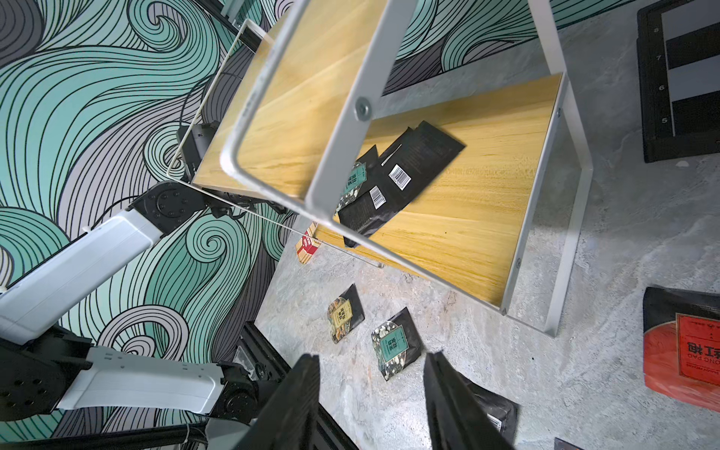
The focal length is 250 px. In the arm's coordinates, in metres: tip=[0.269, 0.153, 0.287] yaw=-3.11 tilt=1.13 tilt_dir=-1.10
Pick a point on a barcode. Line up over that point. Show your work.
Barcode: pixel (401, 179)
Where the gripper would land: (538, 370)
Gap right in the image ≈ -0.055 m
Gap up in the image ≈ 0.178 m
Image right, in the arm's axes = (cos(yaw), sin(yaw)) = (cos(-3.11), sin(-3.11)) = (-1.000, -0.032)
Image up, in the arm's axes = (-sin(yaw), cos(yaw)) = (0.032, -1.000)
Move = gap right × image right + gap up × image up = -0.055 × (-1.000, -0.032) + 0.178 × (0.032, -1.000) = (0.061, -0.176) m
New position = tip + move = (0.269, 0.153) + (0.061, -0.176) = (0.330, -0.023) m
Length of the move = √(0.061² + (-0.176)²) = 0.186 m
Lined up to begin with (within 0.02 m)? 0.186 ≥ 0.02, so no
